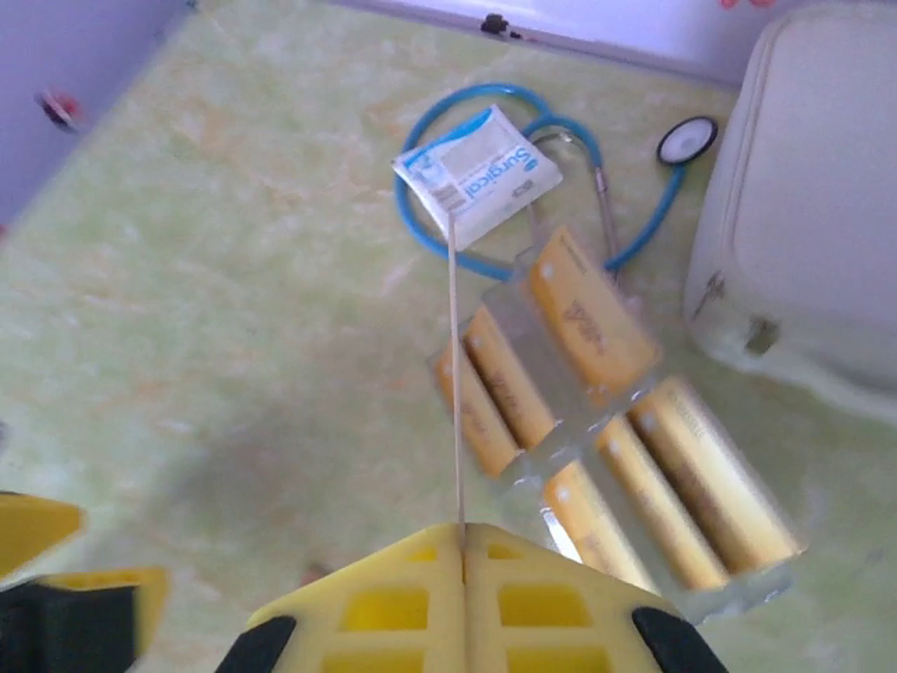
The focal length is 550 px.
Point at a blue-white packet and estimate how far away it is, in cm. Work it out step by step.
Position in the image: (480, 175)
Endpoints: (424, 207), (525, 139)
Apparent size = sqrt((525 - 424)^2 + (207 - 139)^2) = 122 px
Real size ≈ 9.5 cm
Distance from the camera = focal length * real size / apparent size = 550 * 9.5 / 122 = 42.8 cm
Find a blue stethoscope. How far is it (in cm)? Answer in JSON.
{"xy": [412, 222], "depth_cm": 43.6}
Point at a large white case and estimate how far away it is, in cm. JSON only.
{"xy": [813, 196], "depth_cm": 29.0}
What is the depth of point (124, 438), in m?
0.422
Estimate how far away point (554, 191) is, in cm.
42.9
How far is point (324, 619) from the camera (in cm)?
6.3
